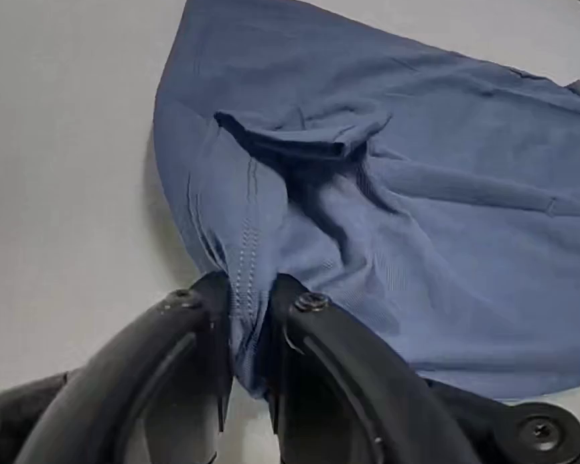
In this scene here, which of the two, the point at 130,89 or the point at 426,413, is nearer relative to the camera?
the point at 426,413

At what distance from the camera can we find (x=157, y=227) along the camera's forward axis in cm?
17.4

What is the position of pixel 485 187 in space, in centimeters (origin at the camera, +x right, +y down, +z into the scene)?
(12.6, -2.2, 22.7)

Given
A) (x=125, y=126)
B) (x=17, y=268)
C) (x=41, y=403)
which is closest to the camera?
(x=41, y=403)

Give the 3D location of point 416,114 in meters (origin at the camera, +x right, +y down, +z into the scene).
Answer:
(0.089, -0.077, 0.247)

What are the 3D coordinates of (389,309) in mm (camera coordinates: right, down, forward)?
(46, 38, 177)

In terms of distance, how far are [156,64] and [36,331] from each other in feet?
0.56

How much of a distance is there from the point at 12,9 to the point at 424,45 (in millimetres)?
349

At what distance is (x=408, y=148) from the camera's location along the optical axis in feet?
0.75

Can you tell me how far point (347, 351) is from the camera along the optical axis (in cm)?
7.8

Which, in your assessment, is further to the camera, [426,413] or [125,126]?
[125,126]

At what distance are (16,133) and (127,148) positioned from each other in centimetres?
6.6

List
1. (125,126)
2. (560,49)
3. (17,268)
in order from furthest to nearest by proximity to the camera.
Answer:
(560,49), (125,126), (17,268)

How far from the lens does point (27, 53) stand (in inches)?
7.36

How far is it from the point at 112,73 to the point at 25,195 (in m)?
0.10

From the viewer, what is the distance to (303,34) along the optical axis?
0.828 feet

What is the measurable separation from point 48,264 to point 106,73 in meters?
0.12

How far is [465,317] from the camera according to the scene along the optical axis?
187 mm

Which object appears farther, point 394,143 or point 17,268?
point 394,143

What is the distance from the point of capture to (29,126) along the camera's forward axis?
0.17 metres

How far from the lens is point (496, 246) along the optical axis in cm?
21.6

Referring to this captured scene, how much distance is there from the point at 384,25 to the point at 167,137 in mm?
243

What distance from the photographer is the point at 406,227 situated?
0.649 feet
